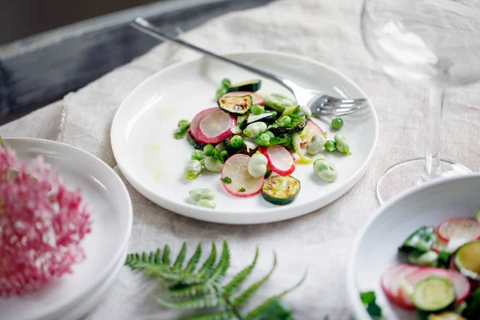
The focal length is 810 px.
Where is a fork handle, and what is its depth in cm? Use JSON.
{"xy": [162, 36], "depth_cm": 68.1}
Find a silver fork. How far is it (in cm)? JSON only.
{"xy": [297, 90], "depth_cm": 62.2}
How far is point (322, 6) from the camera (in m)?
0.767
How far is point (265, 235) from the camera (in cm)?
51.5
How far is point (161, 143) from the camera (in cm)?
58.5
